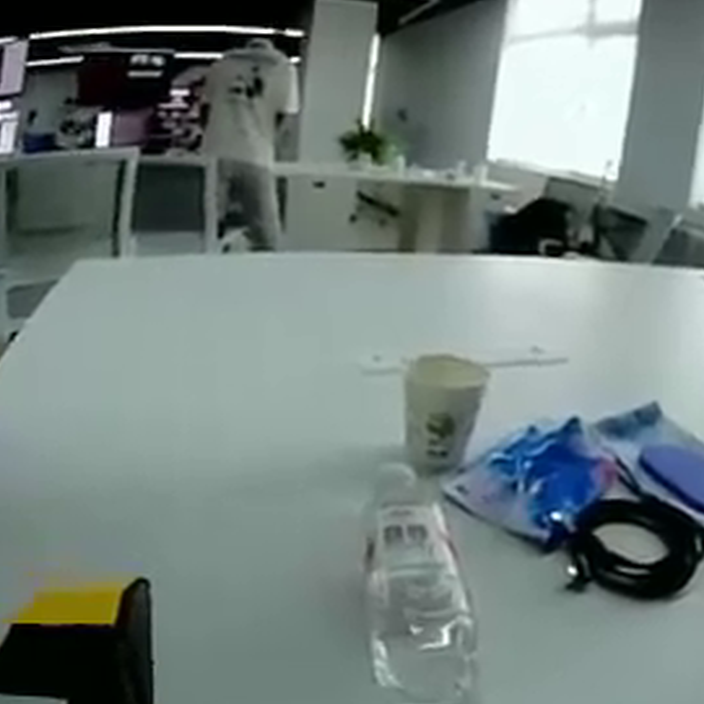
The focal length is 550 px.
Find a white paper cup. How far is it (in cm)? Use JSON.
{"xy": [442, 383], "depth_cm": 46.9}
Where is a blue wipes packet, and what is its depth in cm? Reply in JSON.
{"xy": [541, 474], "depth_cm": 43.4}
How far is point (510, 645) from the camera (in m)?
0.291
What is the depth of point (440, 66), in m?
5.252
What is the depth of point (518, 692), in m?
0.258
